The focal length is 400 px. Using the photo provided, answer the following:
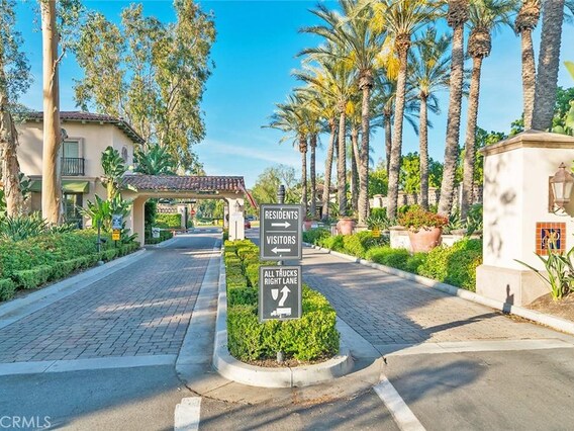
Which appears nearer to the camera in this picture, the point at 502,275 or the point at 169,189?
the point at 502,275

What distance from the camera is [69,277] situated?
11517 mm

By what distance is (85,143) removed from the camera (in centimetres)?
2449

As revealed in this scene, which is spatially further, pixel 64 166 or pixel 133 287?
pixel 64 166

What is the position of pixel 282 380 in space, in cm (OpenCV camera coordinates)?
(-5, 183, 443)

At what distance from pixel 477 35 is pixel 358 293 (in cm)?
1666

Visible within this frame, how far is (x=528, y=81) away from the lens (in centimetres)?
1649

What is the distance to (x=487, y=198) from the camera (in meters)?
8.76

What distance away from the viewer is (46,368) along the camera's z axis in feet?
16.1

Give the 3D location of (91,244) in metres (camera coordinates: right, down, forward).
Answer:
(-7.38, 1.09, 15.18)

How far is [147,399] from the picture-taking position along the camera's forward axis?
4.13 metres

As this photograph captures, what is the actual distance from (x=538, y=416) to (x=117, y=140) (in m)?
26.7

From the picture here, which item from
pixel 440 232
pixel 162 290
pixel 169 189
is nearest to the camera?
pixel 162 290

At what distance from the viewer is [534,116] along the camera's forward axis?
10482 mm

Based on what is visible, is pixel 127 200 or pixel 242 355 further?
pixel 127 200

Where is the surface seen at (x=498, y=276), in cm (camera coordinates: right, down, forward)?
(435, 126, 819)

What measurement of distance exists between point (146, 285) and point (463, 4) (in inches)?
629

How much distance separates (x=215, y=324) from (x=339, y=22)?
61.3ft

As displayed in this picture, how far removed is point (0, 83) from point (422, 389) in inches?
762

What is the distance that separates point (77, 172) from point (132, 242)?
23.9 feet

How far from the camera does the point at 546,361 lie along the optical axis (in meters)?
5.10

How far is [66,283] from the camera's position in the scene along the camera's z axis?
1068cm

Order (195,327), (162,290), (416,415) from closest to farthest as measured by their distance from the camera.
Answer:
(416,415) < (195,327) < (162,290)
